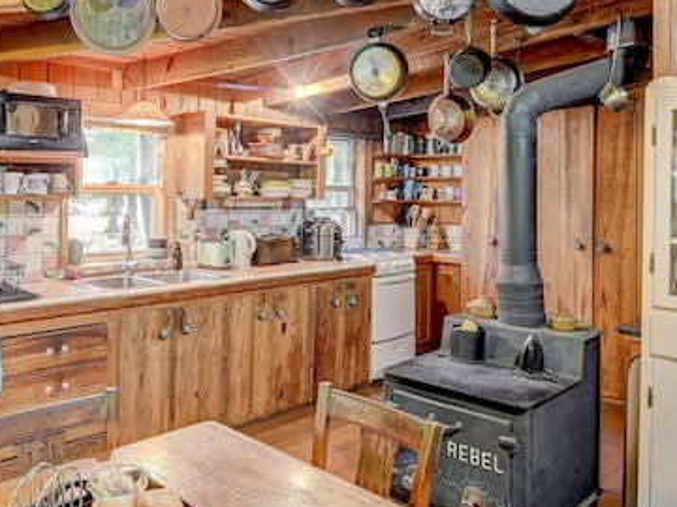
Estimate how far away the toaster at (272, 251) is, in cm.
458.6
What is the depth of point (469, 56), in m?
3.090
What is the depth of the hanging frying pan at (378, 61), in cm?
289.1
